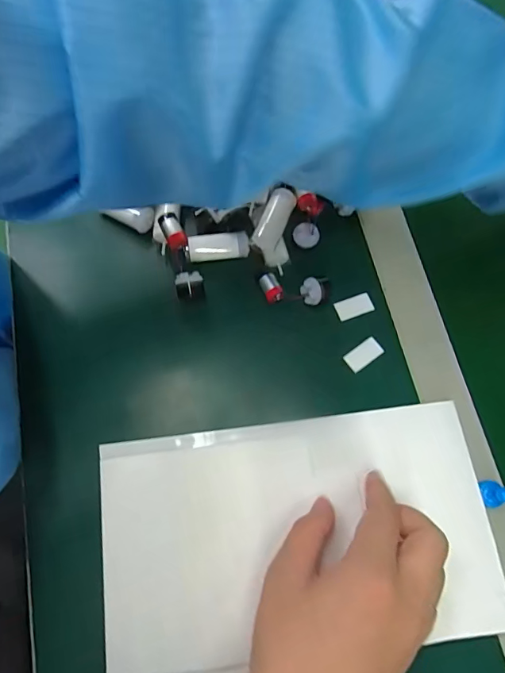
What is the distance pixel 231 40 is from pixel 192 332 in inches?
9.42

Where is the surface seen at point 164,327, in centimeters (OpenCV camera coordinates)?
(-7.7, -0.8, 38.7)

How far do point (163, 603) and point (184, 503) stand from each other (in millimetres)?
64

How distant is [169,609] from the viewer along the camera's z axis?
11.55 inches

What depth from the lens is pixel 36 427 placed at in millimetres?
358

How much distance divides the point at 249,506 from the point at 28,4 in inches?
11.51

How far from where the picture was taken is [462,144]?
0.25 metres

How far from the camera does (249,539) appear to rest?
30.7 centimetres

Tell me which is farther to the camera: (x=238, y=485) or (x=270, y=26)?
(x=238, y=485)

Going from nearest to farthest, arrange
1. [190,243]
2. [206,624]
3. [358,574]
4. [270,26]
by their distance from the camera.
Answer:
[270,26]
[358,574]
[206,624]
[190,243]

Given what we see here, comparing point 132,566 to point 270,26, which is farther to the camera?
point 132,566

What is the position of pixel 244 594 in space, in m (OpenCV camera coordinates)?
(-0.006, 0.172, 0.295)

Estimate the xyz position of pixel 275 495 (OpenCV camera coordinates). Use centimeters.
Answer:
(1.7, 11.2, 31.2)

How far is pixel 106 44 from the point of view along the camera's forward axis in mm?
150

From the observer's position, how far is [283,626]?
21.9cm

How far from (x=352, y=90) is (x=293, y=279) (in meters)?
0.17

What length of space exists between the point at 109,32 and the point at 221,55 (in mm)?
53

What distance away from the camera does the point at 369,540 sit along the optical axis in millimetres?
244

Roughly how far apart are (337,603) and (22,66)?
265 millimetres

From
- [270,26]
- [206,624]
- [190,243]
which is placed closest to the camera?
[270,26]

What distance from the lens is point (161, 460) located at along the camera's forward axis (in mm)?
315

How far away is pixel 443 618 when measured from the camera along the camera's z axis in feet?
0.94

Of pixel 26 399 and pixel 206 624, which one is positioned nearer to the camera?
pixel 206 624
